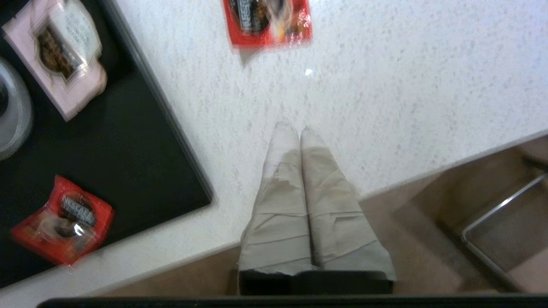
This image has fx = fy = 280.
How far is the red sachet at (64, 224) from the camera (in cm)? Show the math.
Actual size: about 6.7 cm
Endpoints: (39, 209), (99, 244)
Size in pixels = sqrt((99 - 39)^2 + (244 - 209)^2) = 69 px
Distance from the camera = focal length * actual size / size in pixels = 280 * 6.7 / 69 = 27.2 cm
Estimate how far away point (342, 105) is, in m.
0.221
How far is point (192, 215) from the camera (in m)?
0.268
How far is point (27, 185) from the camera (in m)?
0.285
